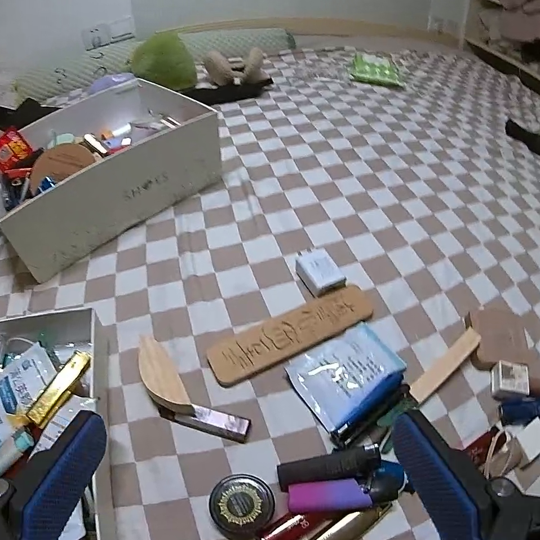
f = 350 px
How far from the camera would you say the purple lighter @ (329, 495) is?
8.8 in.
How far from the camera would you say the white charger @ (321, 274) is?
13.4 in.
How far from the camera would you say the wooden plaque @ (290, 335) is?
12.6 in.
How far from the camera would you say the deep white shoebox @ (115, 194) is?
15.1 in.
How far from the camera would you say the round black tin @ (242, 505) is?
8.9 in.
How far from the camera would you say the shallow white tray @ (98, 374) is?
10.9 in.
